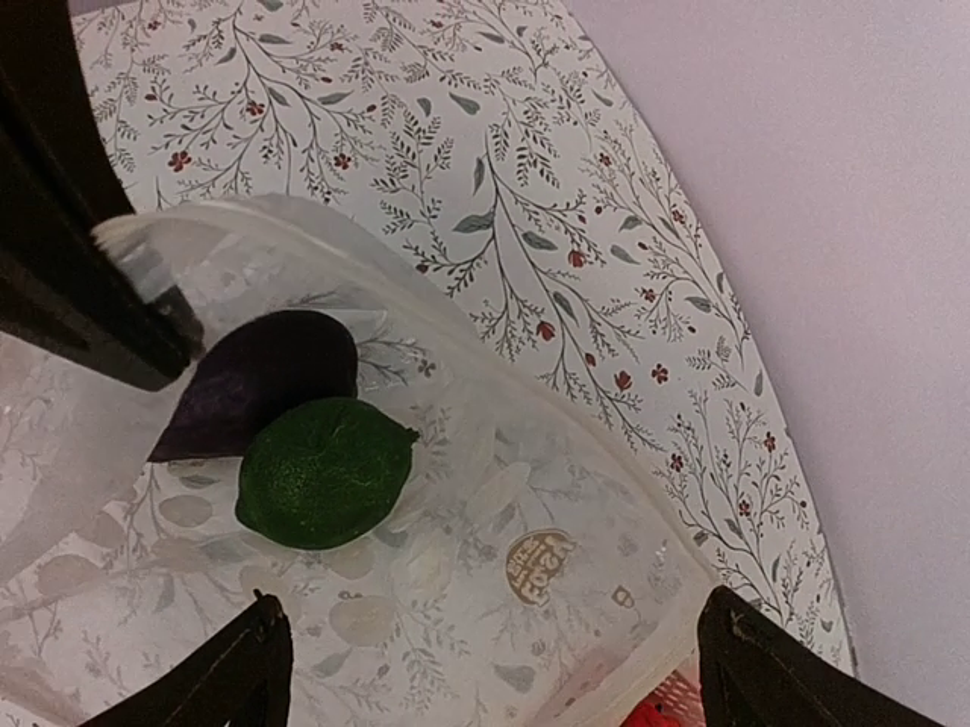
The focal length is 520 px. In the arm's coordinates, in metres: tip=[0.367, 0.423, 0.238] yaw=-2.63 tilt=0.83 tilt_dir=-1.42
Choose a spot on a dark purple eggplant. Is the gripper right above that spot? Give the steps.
Dark purple eggplant: at (288, 359)
Spot straight below the gripper: (358, 558)
Offset right in the image ≈ -0.047 m
Offset up in the image ≈ 0.100 m
Image right, in the arm's axes = (cos(yaw), sin(yaw)) = (cos(-2.63), sin(-2.63)) = (-0.872, -0.490)
Image up, in the arm's axes = (-sin(yaw), cos(yaw)) = (0.490, -0.872)
Move = offset right × image right + offset up × image up = -0.047 × (-0.872, -0.490) + 0.100 × (0.490, -0.872) = (0.090, -0.064) m
Goal = tip + move = (0.367, 0.423) + (0.090, -0.064) = (0.457, 0.359) m
Distance to move = √(0.090² + (-0.064)²) = 0.110 m
Lined up (within 0.02 m)? 0.110 ≥ 0.02, so no
